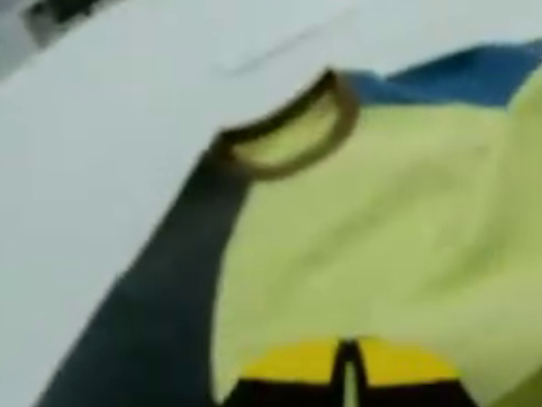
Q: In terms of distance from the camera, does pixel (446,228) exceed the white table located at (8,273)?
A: no
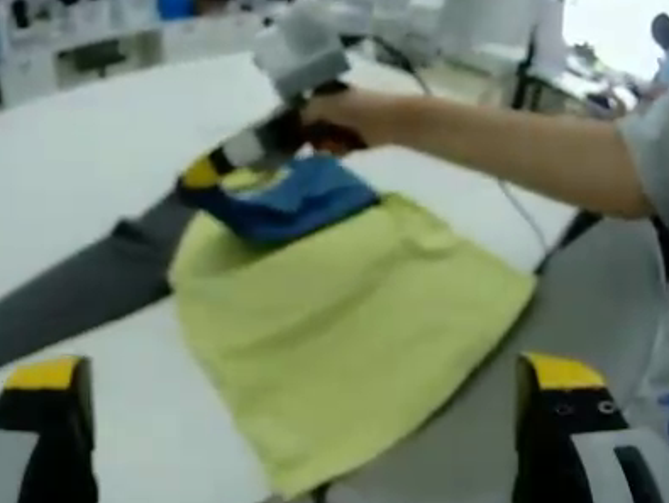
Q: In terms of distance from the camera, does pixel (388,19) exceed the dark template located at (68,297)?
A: yes
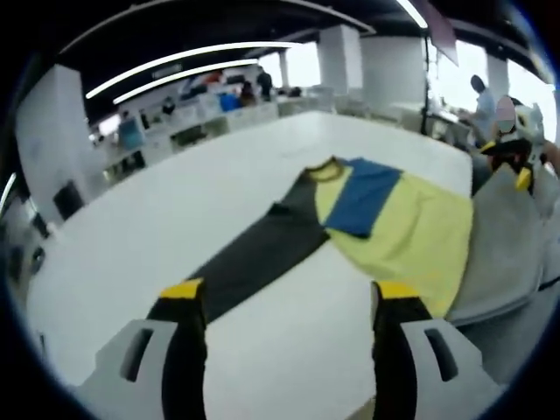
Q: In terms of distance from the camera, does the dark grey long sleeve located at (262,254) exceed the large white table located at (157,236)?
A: no
